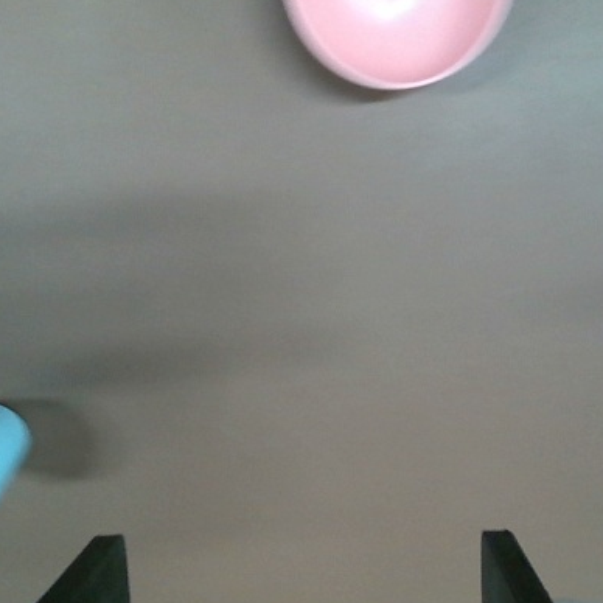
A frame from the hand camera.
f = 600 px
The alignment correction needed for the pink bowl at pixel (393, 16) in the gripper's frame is four centimetres right and twenty-three centimetres up.
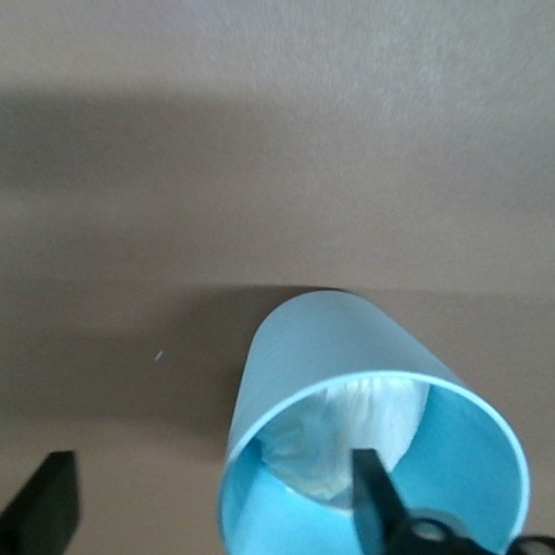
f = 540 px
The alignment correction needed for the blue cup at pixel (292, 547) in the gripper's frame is two centimetres right and two centimetres down.
